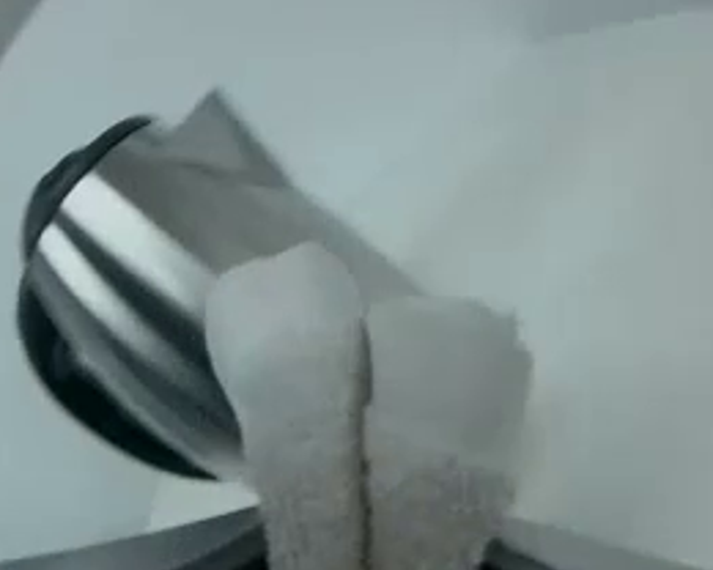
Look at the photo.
The estimated depth of the surface at x=124, y=201 from the camera is 145 mm.
The range from the camera to the cloth seen at x=357, y=415 is 73 mm.
Measured point to point, the cloth seen at x=357, y=415 and the surface at x=146, y=456 are 242 mm apart.
The surface at x=409, y=549 and the surface at x=146, y=456 differ in depth, and the closer of them is the surface at x=409, y=549.
The z-distance from the camera to the surface at x=363, y=58 is 529 mm.
The surface at x=453, y=530 appears at a camera distance of 64 mm.
Between the surface at x=629, y=483 and the surface at x=418, y=163, the one that comes first in depth is the surface at x=629, y=483.
